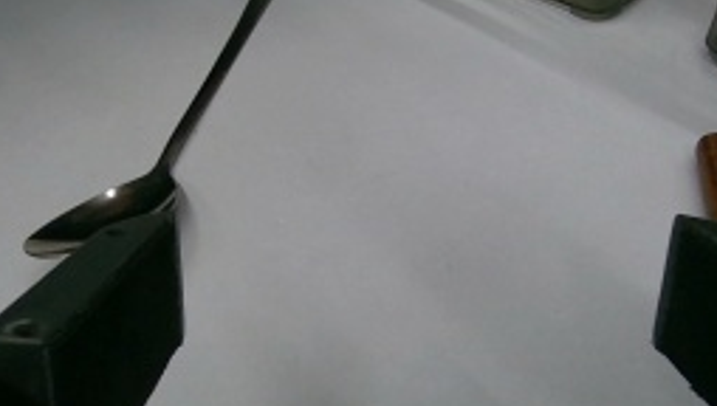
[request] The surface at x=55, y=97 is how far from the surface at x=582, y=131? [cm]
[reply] It's about 19.5 cm.
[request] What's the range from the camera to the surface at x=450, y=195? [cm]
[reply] The camera is 17.6 cm from the surface at x=450, y=195.
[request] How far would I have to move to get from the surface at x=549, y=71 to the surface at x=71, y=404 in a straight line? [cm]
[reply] approx 18.2 cm
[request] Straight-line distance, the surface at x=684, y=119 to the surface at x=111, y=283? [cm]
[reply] Roughly 17.1 cm.
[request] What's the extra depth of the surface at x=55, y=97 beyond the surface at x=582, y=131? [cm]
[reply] Roughly 5.3 cm.
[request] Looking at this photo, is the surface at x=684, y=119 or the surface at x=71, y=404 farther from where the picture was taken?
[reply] It's the surface at x=684, y=119.
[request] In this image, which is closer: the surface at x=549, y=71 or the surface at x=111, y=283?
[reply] That's the surface at x=111, y=283.
